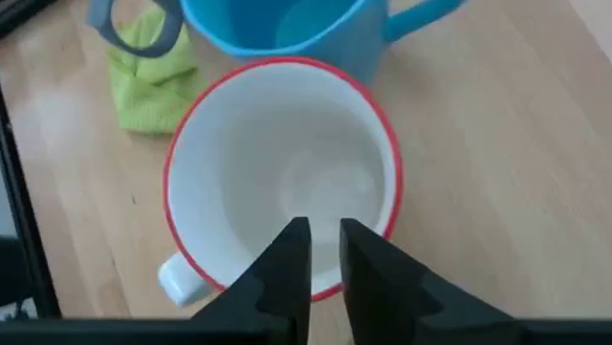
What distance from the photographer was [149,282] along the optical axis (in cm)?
41.7

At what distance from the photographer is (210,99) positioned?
13.3cm

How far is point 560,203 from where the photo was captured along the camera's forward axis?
0.330m

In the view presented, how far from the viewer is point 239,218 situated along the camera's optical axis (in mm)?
143

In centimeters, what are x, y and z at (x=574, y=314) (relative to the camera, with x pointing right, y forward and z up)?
(21.4, 31.9, -11.3)

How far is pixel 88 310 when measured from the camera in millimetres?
433

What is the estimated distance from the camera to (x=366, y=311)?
0.269 feet

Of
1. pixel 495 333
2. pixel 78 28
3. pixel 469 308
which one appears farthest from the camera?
pixel 78 28

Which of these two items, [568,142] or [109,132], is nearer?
[568,142]

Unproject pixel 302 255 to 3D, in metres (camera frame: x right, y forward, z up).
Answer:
(-0.001, 0.084, -0.018)

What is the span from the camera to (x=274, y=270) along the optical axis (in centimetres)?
7.5

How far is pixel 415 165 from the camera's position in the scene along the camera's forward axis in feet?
1.189

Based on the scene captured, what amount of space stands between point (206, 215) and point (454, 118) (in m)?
0.285

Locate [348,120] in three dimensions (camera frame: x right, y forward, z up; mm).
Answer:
(14, 131, 17)

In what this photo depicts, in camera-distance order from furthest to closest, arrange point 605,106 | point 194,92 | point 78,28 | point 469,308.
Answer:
point 78,28
point 194,92
point 605,106
point 469,308

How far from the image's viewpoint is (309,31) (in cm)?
24.0

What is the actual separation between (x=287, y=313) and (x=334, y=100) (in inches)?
3.27

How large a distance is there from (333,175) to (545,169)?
27.2cm

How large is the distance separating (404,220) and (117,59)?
0.365 meters

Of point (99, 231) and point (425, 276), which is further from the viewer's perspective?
point (99, 231)

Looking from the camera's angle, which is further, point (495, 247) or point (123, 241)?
point (123, 241)

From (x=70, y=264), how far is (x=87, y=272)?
1.04 inches

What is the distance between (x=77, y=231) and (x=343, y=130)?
1.413 ft
